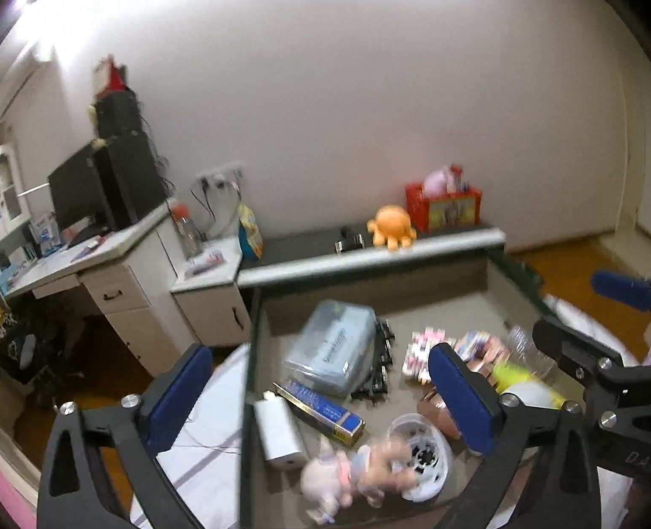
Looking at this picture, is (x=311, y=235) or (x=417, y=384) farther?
(x=311, y=235)

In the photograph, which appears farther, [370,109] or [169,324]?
[370,109]

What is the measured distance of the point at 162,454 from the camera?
157 mm

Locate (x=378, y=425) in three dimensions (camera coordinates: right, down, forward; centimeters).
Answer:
(4.4, 12.9, 17.8)

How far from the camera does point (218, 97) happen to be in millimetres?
906

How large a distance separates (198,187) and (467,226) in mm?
1283

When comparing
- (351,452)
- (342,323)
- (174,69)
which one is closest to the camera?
(351,452)

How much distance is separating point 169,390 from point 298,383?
157 mm

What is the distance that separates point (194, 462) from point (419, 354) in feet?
0.717

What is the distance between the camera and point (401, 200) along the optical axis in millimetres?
1242

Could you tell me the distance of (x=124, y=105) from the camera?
685mm

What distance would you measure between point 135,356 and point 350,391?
1200 mm

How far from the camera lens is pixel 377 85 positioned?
37.34 inches

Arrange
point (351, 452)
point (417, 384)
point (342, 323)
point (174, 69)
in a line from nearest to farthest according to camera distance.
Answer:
point (351, 452)
point (417, 384)
point (342, 323)
point (174, 69)

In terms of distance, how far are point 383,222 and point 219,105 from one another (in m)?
0.876

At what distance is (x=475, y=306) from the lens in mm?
270

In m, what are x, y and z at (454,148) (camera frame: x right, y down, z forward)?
(0.658, -0.588, 1.117)

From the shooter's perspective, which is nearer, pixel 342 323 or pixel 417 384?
pixel 417 384

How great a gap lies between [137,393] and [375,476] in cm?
142.4

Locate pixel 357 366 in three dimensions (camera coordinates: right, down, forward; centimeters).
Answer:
(2.8, 8.8, 21.3)

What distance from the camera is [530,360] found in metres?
0.177

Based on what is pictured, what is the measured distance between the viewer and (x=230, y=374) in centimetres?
24.6

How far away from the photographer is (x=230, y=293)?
968mm
